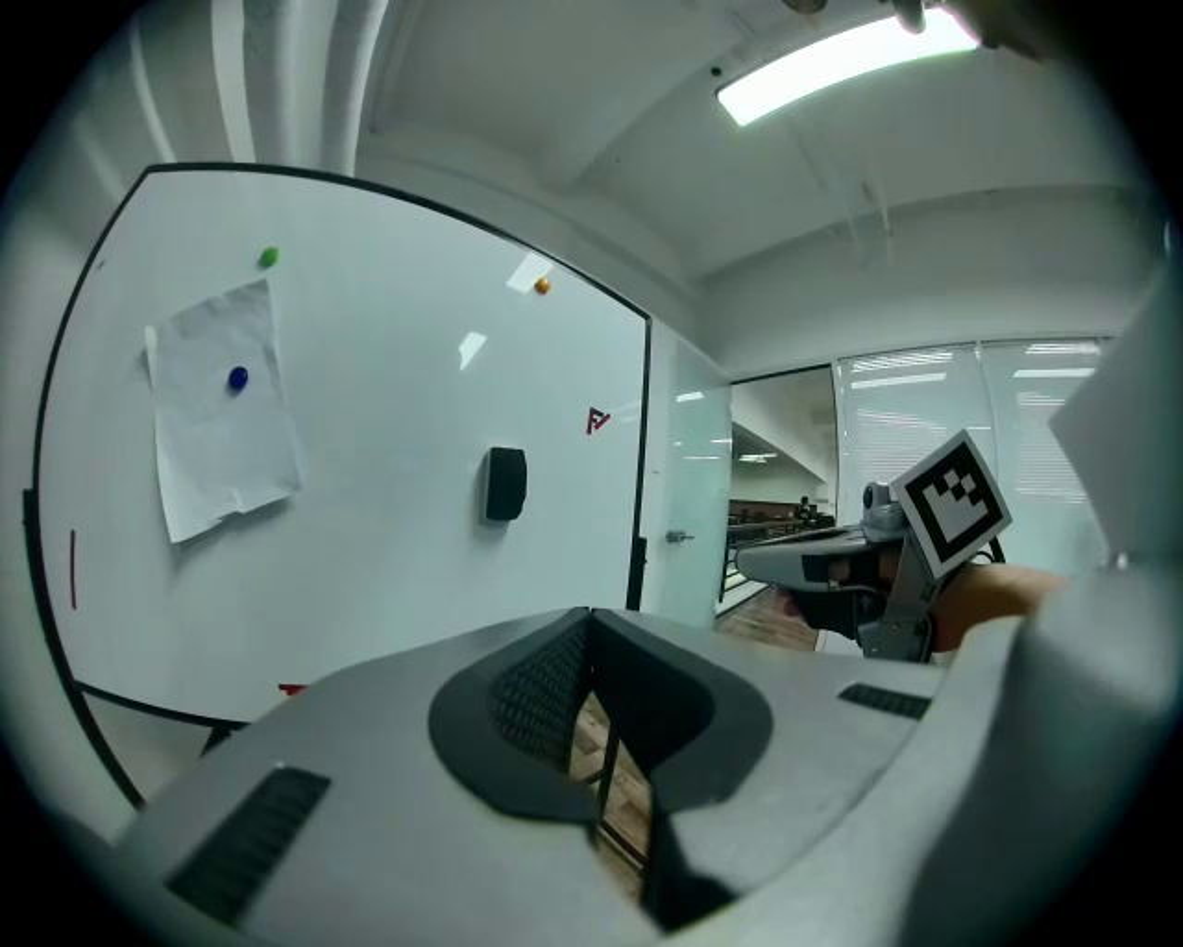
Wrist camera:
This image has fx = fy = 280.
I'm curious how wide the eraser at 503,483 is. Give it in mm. 72 millimeters
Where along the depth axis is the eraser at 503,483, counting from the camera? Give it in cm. 41.6 centimeters
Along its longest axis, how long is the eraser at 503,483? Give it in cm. 11.5 centimeters
